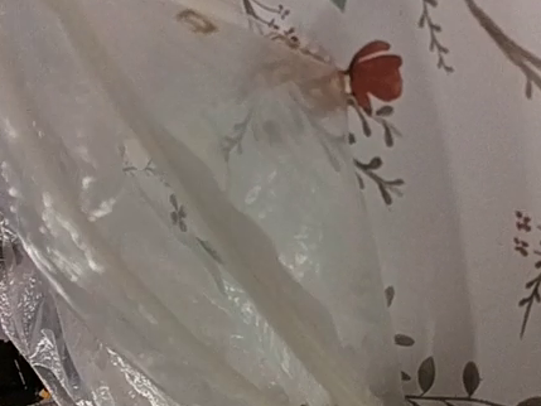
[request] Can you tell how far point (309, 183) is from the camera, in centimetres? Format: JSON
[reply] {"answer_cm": 8.6}
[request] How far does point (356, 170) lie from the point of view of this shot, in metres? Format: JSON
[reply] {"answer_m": 0.077}
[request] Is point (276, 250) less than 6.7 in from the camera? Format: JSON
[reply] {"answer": true}
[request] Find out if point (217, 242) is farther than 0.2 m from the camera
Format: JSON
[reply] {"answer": false}
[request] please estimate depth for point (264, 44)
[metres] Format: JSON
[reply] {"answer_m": 0.088}
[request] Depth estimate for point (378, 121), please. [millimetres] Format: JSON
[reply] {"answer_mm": 70}
